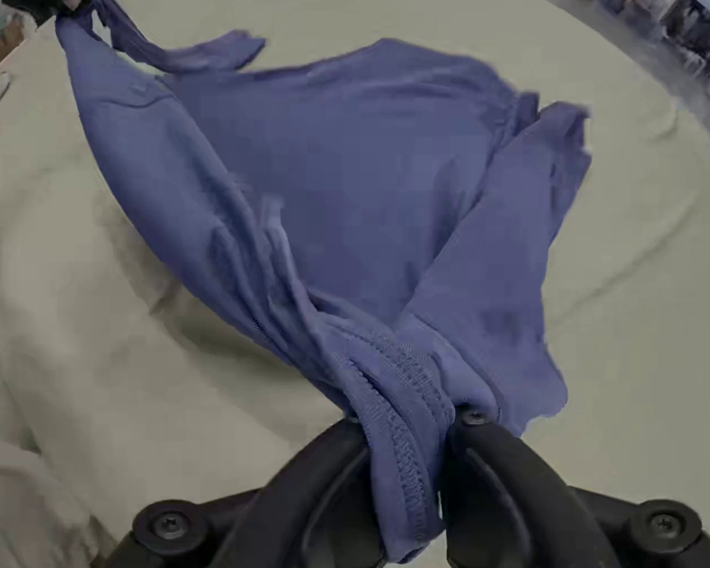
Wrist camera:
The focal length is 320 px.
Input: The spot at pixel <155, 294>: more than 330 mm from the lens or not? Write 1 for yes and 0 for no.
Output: 0
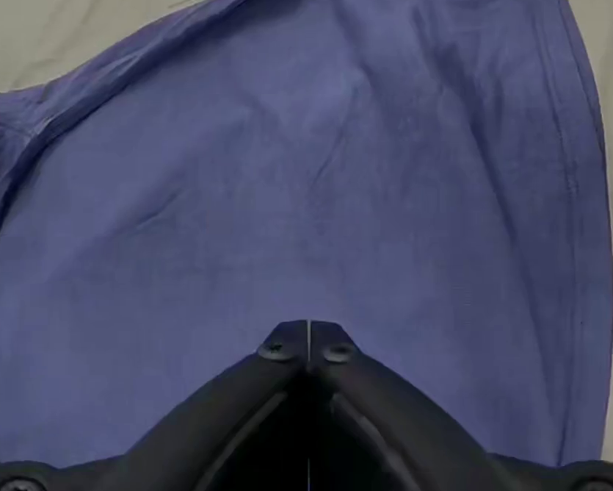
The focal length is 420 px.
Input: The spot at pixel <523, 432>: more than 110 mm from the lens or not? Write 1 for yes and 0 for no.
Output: 1
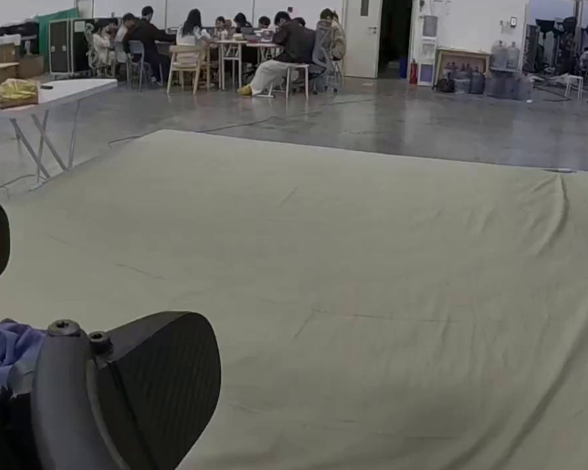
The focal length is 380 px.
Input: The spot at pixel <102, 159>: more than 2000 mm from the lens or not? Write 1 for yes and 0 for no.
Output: 0
